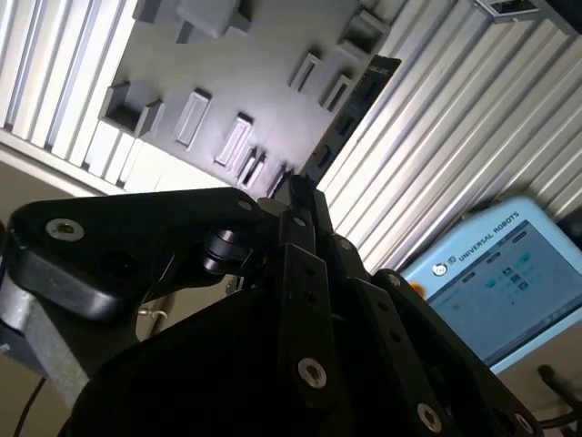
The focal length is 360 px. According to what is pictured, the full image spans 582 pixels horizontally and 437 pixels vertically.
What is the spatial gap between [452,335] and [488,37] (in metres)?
0.351

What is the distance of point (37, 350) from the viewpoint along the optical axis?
0.222 feet

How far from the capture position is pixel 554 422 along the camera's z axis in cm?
185.2

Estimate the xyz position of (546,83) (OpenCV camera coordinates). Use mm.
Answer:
(262, -137, 362)

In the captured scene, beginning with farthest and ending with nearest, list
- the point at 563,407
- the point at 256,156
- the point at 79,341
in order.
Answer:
1. the point at 563,407
2. the point at 256,156
3. the point at 79,341

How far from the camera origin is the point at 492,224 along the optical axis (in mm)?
395

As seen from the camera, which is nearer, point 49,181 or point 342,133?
point 342,133

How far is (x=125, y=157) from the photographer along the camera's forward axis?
386 millimetres

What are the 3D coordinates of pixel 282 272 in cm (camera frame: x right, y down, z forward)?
(-0.2, 1.3, 8.8)

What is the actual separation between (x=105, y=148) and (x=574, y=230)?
553 mm

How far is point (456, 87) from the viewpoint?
36.2 centimetres

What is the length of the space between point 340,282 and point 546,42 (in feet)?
1.261

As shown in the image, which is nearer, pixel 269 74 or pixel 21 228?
pixel 21 228

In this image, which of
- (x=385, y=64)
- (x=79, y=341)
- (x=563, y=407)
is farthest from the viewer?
(x=563, y=407)

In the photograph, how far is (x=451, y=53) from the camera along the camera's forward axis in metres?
0.348

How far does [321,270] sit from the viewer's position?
0.310ft

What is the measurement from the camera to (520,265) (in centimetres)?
42.5

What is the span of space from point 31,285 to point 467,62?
0.399 metres

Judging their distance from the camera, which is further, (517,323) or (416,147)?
(517,323)

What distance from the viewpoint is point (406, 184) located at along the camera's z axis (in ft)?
1.337

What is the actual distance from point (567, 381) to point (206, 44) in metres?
2.239

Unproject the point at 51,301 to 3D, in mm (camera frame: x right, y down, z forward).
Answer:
(-45, 16, 67)

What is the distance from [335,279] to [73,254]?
0.227 ft
